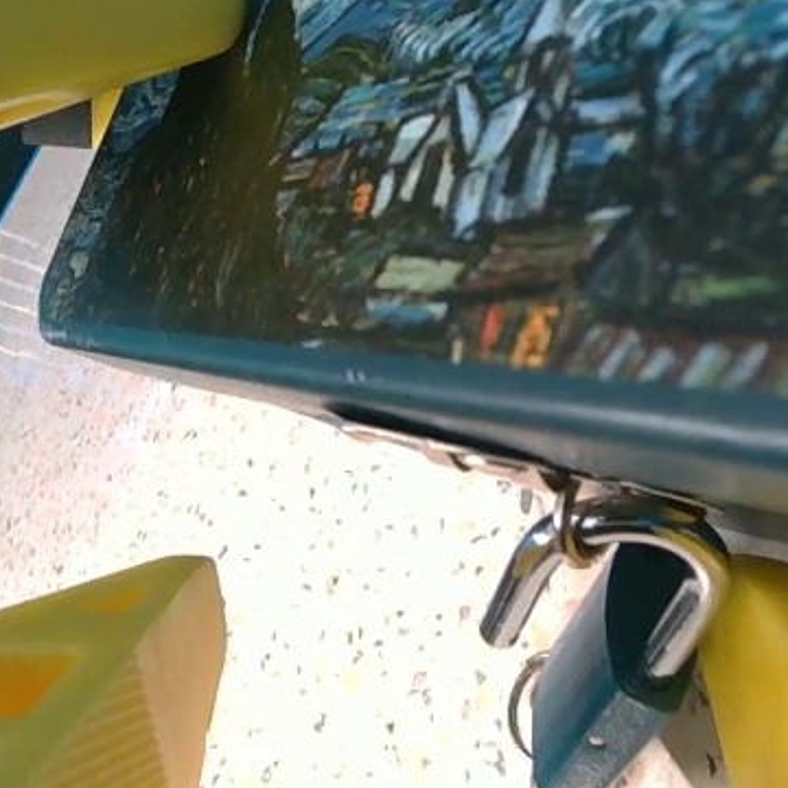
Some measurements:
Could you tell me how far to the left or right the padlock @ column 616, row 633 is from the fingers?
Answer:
1.4 centimeters to the right
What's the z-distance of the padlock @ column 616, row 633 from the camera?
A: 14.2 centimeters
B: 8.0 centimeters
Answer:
B
